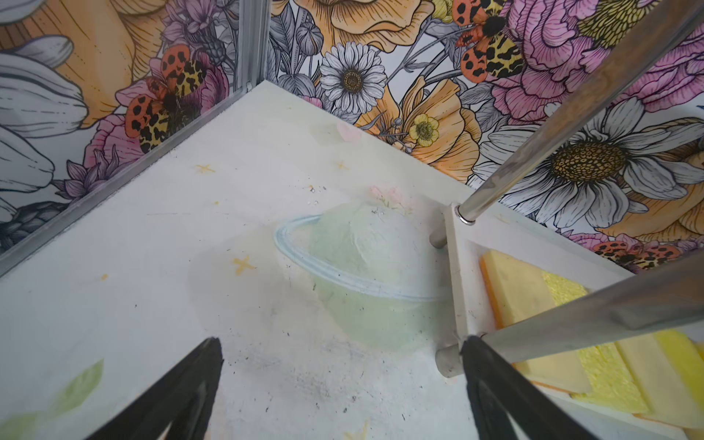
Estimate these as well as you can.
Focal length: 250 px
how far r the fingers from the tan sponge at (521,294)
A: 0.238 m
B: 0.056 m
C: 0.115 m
A
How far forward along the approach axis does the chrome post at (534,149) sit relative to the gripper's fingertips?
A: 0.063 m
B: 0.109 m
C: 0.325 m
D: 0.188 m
D
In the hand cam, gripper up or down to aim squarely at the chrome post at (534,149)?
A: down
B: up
B
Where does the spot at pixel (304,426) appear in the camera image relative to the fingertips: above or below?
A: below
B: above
A
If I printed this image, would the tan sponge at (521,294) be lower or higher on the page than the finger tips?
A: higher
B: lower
A
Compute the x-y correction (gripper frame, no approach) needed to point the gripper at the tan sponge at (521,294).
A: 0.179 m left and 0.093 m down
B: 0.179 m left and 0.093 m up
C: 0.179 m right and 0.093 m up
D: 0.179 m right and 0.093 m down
D
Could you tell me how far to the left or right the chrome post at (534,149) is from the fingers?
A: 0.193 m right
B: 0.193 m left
A
